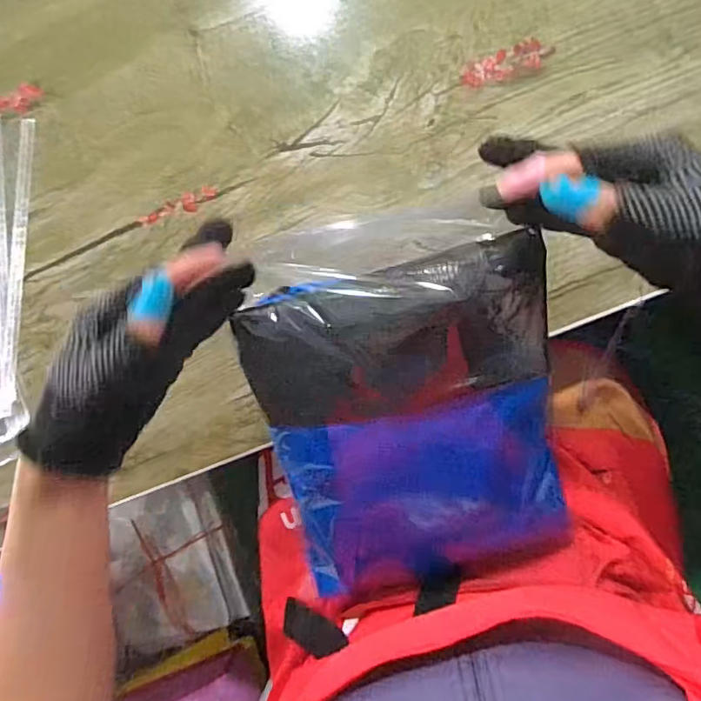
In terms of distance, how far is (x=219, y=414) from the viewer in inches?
18.51

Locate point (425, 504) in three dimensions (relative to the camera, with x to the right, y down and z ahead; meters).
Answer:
(0.057, 0.116, 0.420)

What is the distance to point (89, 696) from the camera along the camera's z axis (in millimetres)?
335

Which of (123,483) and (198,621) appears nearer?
(123,483)

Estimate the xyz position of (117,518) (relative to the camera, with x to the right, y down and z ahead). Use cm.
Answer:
(-36.3, 26.3, 86.7)

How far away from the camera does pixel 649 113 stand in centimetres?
43.0

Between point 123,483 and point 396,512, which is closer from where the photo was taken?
point 396,512

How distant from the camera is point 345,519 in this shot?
42.5 centimetres

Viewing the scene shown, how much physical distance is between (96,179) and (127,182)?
27 millimetres

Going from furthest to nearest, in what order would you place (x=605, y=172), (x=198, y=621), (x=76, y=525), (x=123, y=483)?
(x=198, y=621) → (x=123, y=483) → (x=76, y=525) → (x=605, y=172)

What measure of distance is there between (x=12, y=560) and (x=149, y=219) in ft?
0.941

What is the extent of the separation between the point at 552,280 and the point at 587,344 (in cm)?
6.1

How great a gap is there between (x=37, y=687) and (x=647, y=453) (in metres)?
0.487

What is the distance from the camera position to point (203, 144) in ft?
1.568

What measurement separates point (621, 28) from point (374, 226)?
0.246 metres

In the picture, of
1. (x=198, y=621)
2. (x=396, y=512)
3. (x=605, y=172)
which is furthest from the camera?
(x=198, y=621)

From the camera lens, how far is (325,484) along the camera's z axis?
16.01 inches

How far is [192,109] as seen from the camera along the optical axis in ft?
1.576

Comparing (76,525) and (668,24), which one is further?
(668,24)

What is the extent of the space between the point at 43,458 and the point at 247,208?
0.847ft

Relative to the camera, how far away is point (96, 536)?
13.30 inches

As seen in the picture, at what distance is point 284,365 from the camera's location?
0.362m

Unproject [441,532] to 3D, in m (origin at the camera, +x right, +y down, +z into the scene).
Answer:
(0.071, 0.141, 0.431)
